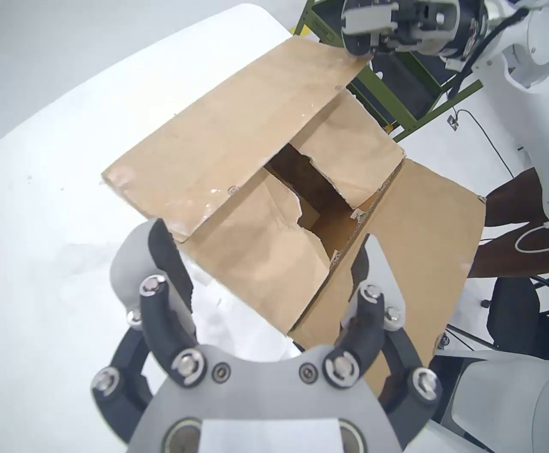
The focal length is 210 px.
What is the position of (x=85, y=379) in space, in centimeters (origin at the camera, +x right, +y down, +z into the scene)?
(-26.3, 21.9, 27.1)

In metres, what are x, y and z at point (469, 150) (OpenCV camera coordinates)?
(1.748, -0.674, 1.645)

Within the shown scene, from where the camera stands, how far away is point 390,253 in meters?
0.230

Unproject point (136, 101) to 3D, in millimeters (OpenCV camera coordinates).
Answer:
(-238, -232, 358)

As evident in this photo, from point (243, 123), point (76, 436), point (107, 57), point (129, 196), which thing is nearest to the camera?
point (129, 196)

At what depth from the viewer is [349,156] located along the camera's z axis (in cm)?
25.8

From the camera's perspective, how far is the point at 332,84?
22.3 cm

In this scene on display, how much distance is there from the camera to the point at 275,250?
212mm

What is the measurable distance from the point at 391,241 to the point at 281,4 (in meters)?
1.965

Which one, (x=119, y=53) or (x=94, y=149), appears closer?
(x=94, y=149)

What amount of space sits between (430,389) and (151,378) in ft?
1.216

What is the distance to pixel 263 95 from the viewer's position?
224 millimetres

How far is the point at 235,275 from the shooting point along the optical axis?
19.8cm

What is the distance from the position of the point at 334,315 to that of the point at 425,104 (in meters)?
1.125

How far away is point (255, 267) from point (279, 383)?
14.9cm

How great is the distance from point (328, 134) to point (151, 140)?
0.204m

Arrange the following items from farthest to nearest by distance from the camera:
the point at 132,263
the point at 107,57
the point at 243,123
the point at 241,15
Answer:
1. the point at 107,57
2. the point at 241,15
3. the point at 243,123
4. the point at 132,263

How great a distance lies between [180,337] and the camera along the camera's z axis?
6.7 cm

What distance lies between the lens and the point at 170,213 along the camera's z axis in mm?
178

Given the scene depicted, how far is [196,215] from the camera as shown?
0.582ft

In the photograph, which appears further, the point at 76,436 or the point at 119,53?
the point at 119,53

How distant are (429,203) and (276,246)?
206mm
